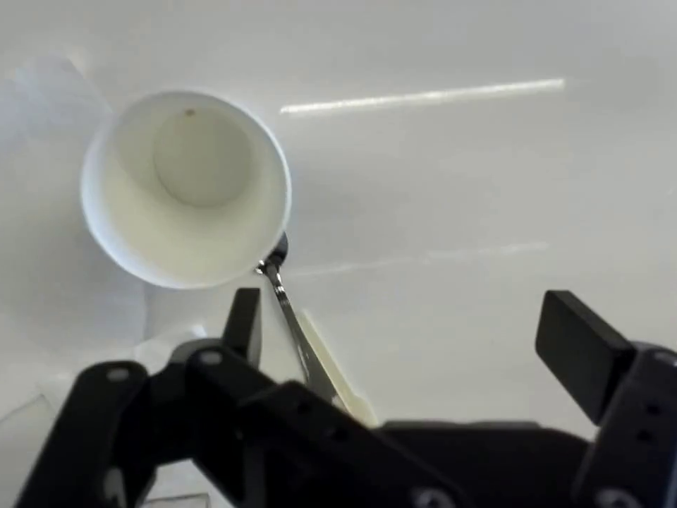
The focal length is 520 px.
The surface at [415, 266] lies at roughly 15 inches from the camera.
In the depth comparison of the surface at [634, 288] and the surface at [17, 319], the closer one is the surface at [17, 319].
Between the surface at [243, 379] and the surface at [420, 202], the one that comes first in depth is the surface at [243, 379].
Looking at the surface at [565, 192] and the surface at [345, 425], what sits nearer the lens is the surface at [345, 425].
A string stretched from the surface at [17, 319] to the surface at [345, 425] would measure 13 inches.
